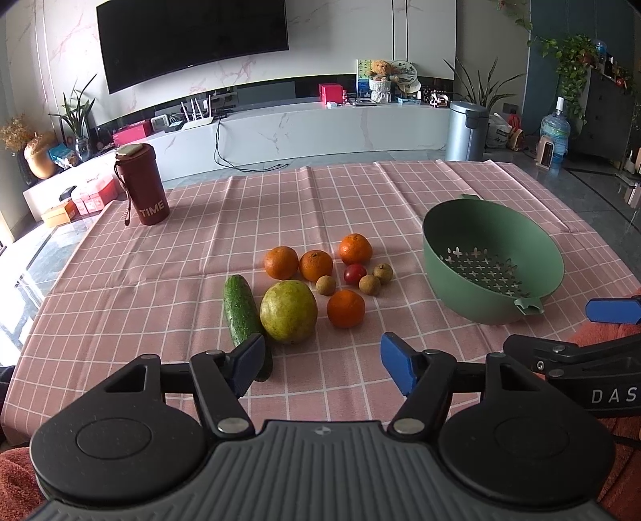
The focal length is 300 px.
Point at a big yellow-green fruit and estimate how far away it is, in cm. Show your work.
Pixel: (288, 306)
Edges: (288, 280), (288, 343)
Size in pixels = 343 − 280 = 63 px
Physical size ≈ 6.5 cm
Depth = focal length × physical size ÷ size in pixels = 300 × 6.5 ÷ 63 = 31.0 cm
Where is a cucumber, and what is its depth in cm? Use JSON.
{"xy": [241, 311], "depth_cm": 31.4}
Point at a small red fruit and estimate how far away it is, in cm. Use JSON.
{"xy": [355, 272], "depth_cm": 37.3}
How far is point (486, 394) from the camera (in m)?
0.067
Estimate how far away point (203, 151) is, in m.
1.609
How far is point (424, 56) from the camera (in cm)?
158.0
